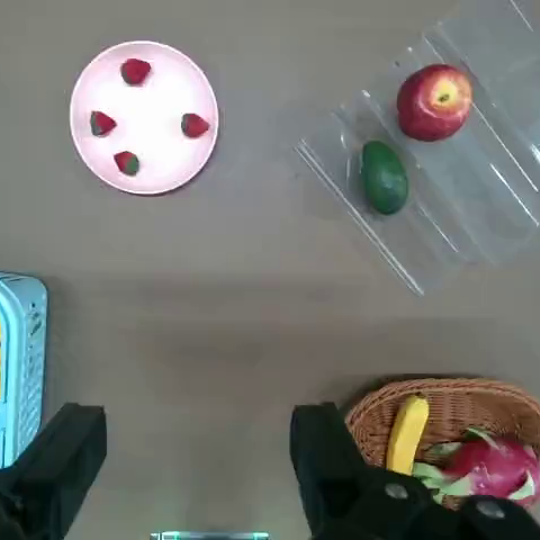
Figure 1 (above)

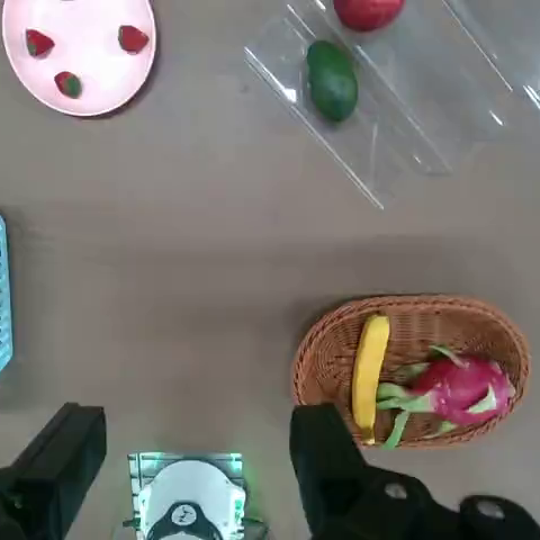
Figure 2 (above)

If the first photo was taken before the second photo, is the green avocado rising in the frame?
yes
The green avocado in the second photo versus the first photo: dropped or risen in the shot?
risen
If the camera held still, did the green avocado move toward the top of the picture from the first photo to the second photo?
yes
